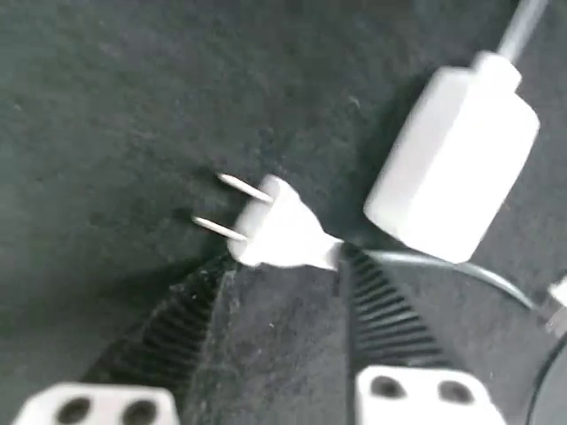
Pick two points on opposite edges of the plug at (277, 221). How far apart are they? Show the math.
Actual size ≈ 2.4 cm
Endpoints: (239, 262), (299, 199)
Size in the image = sqrt((299 - 239)^2 + (262 - 199)^2) = 87 px
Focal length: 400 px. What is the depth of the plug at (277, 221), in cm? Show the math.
Depth = focal length * actual size / size in the image = 400 * 2.4 / 87 = 11.0 cm
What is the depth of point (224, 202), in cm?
10.9
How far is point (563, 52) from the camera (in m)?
0.130
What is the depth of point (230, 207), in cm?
11.0
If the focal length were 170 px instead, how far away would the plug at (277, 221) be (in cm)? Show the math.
Depth = focal length * actual size / size in the image = 170 * 2.4 / 87 = 4.7 cm
